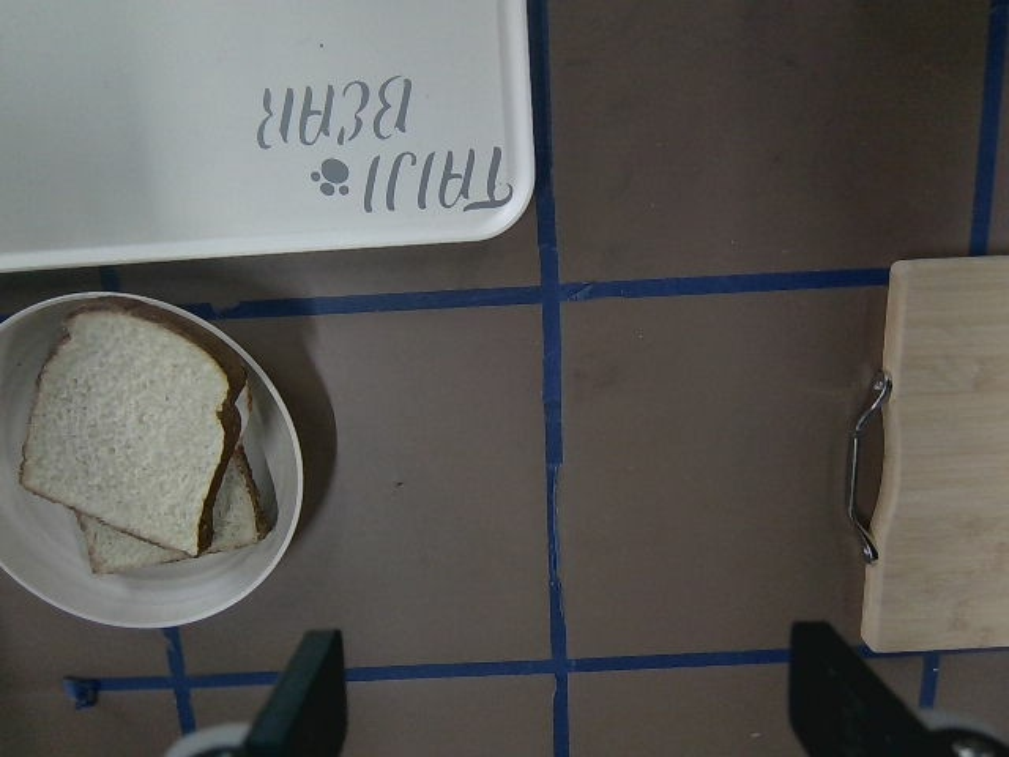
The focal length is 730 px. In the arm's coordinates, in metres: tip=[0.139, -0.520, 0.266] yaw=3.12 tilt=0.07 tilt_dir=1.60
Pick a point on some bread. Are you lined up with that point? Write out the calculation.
Bread: at (134, 425)
Where the gripper would land: (530, 400)
Offset right in the image ≈ -0.211 m
Offset up in the image ≈ -0.001 m
Image right, in the arm's axes = (cos(yaw), sin(yaw)) = (cos(3.12), sin(3.12)) = (-1.000, 0.022)
Image up, in the arm's axes = (-sin(yaw), cos(yaw)) = (-0.022, -1.000)
Move = offset right · image right + offset up · image up = -0.211 · (-1.000, 0.022) + (-0.001) · (-0.022, -1.000) = (0.211, -0.004) m
Goal = tip + move = (0.139, -0.520) + (0.211, -0.004) = (0.350, -0.524) m
Length of the move = √(0.211² + (-0.004)²) = 0.211 m
Lined up (within 0.02 m)? 0.211 ≥ 0.02, so no
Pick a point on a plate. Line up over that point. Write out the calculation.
Plate: at (43, 555)
Where the gripper would land: (530, 400)
Offset right in the image ≈ -0.286 m
Offset up in the image ≈ -0.083 m
Image right, in the arm's axes = (cos(yaw), sin(yaw)) = (cos(3.12), sin(3.12)) = (-1.000, 0.022)
Image up, in the arm's axes = (-sin(yaw), cos(yaw)) = (-0.022, -1.000)
Move = offset right · image right + offset up · image up = -0.286 · (-1.000, 0.022) + (-0.083) · (-0.022, -1.000) = (0.288, 0.077) m
Goal = tip + move = (0.139, -0.520) + (0.288, 0.077) = (0.427, -0.443) m
Length of the move = √(0.288² + 0.077²) = 0.298 m
Lined up before moving (within 0.02 m)? 0.298 ≥ 0.02, so no
